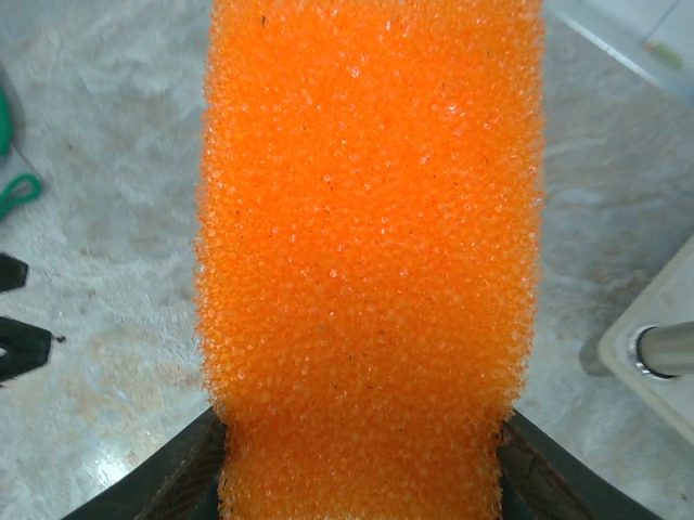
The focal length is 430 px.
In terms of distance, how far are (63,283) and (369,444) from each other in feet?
1.046

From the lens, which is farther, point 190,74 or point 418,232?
point 190,74

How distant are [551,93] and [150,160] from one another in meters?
0.332

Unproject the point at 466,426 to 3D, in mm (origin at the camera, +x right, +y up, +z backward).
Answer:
(23, -33, -84)

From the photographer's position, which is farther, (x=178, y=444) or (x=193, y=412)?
(x=193, y=412)

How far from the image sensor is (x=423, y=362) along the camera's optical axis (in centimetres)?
8.6

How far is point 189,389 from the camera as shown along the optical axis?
0.290 m

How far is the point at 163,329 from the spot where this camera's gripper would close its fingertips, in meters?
0.249

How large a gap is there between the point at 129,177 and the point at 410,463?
33.5cm

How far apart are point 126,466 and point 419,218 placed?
0.290 meters

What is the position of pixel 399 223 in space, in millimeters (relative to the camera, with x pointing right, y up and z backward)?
(10, 8, -88)

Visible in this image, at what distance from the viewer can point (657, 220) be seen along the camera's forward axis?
0.311 meters

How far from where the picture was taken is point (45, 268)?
320 millimetres

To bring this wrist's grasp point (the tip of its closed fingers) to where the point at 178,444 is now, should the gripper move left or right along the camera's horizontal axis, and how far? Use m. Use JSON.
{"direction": "left", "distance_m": 0.031}

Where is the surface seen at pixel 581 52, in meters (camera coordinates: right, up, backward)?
(0.195, 0.176, -0.355)

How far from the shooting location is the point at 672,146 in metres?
0.327

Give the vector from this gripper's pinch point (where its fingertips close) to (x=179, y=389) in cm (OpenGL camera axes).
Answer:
(-12.0, -5.4, -19.6)

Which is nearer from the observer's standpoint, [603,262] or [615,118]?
[603,262]

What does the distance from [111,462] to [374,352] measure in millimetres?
278

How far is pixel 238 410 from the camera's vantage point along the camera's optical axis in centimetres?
9.0

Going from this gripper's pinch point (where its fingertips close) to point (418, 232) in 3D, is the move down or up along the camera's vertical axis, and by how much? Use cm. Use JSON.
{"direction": "up", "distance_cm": 4.1}

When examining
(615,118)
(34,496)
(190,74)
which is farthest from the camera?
(190,74)

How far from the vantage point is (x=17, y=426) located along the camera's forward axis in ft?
0.944

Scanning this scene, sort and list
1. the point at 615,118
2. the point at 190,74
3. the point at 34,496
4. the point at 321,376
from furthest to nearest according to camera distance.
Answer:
the point at 190,74 → the point at 615,118 → the point at 34,496 → the point at 321,376

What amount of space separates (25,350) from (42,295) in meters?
0.183

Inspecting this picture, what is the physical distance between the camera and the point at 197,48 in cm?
37.2

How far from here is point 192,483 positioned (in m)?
0.067
